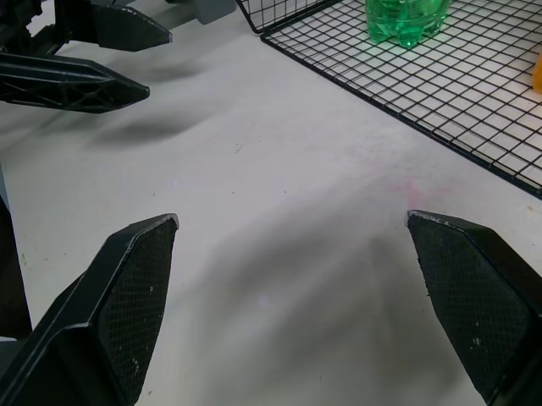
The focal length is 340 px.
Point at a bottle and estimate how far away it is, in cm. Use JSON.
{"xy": [405, 20], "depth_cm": 23.8}
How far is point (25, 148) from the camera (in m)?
0.251
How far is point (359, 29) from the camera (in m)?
0.281
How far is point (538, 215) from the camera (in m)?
0.145
